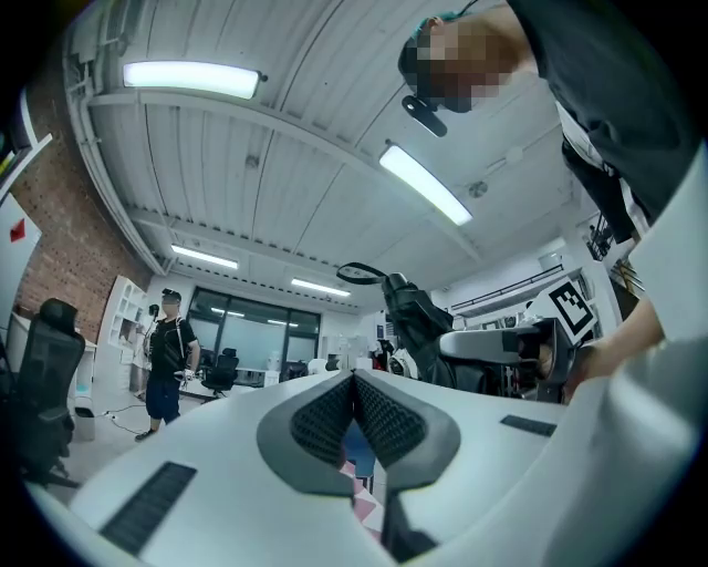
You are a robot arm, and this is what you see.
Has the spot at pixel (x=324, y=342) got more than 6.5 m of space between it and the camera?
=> No
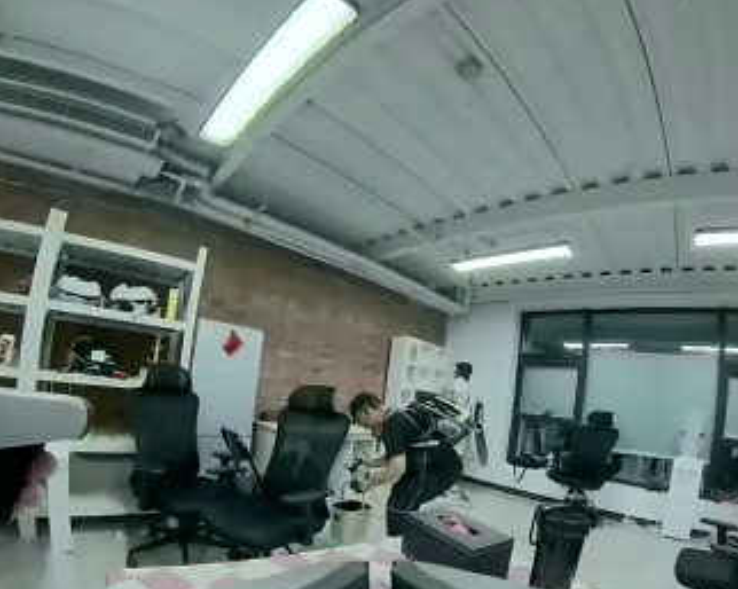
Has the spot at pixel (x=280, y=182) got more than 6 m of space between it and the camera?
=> No
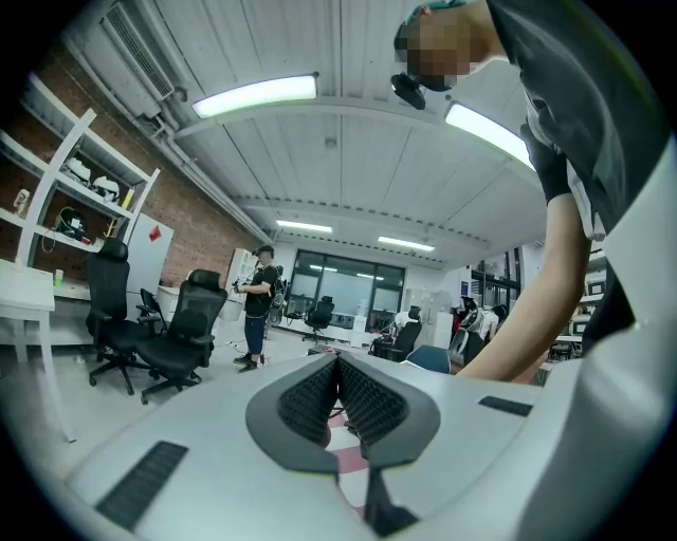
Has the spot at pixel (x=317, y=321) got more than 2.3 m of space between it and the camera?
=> Yes
